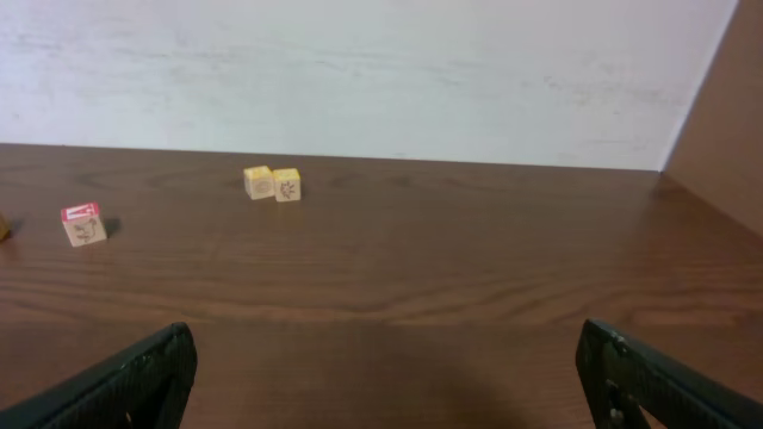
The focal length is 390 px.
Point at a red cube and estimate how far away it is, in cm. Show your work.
Pixel: (82, 224)
Opposite edges: (78, 207), (88, 244)
Span in the image = √((88 − 78)² + (244 − 207)²) = 38 px
Physical span ≈ 3.7 cm
Distance from the camera = focal length × physical span / span in the image = 390 × 3.7 / 38 = 38.0 cm
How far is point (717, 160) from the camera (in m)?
0.544
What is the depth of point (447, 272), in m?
0.378
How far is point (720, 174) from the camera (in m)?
0.536
